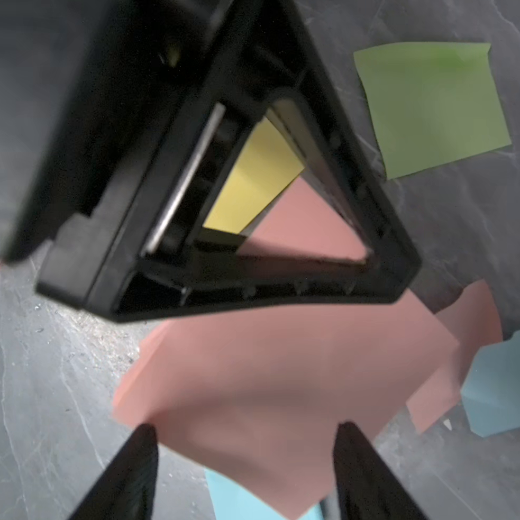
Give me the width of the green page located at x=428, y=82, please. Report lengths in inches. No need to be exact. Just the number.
3
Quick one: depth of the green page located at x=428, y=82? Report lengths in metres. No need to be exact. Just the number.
0.21
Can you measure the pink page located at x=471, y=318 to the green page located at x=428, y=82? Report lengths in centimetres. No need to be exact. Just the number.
13
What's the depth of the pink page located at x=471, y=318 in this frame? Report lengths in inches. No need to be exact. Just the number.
8
